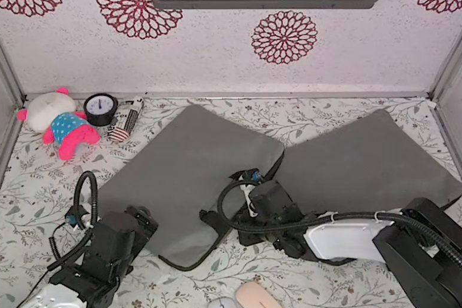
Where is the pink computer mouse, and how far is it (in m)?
(259, 304), 0.850 m
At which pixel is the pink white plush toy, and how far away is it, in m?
(55, 114), 1.101 m
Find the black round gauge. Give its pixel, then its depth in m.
(100, 107), 1.177 m
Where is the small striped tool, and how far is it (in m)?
(120, 132), 1.114 m
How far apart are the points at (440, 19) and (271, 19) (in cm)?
42.4
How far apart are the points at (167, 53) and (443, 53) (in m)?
0.731
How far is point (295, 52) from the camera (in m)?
1.183
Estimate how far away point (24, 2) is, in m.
1.051
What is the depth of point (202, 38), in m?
1.144
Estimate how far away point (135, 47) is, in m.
1.157
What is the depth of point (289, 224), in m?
0.780
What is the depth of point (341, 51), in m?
1.179
